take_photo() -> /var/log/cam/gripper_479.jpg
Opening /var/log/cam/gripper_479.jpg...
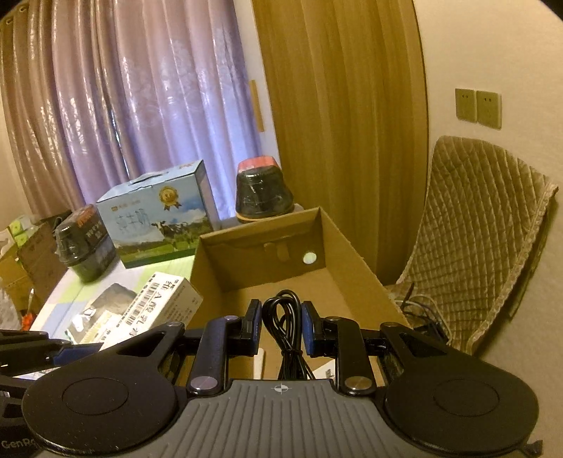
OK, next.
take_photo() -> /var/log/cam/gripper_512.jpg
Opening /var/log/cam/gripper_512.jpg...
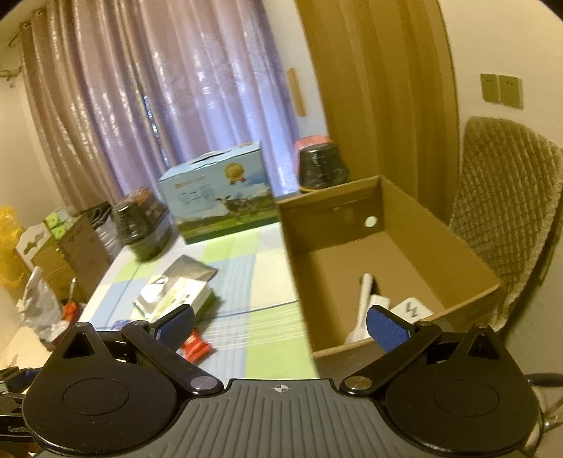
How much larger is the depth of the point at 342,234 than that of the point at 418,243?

approx. 13.3 centimetres

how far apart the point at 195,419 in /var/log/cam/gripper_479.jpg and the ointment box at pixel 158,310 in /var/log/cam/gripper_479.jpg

approx. 12.6 centimetres

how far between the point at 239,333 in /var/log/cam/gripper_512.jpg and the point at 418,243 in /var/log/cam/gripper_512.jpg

approx. 33.2 centimetres

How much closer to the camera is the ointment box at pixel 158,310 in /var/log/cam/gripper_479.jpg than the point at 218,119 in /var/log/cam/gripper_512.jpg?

125.0 centimetres

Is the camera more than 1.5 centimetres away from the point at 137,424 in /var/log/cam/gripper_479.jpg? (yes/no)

yes

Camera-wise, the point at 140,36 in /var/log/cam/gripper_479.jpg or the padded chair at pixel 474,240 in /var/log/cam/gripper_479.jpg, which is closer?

the padded chair at pixel 474,240 in /var/log/cam/gripper_479.jpg

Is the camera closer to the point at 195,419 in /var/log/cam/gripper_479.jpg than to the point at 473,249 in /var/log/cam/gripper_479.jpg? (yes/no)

yes

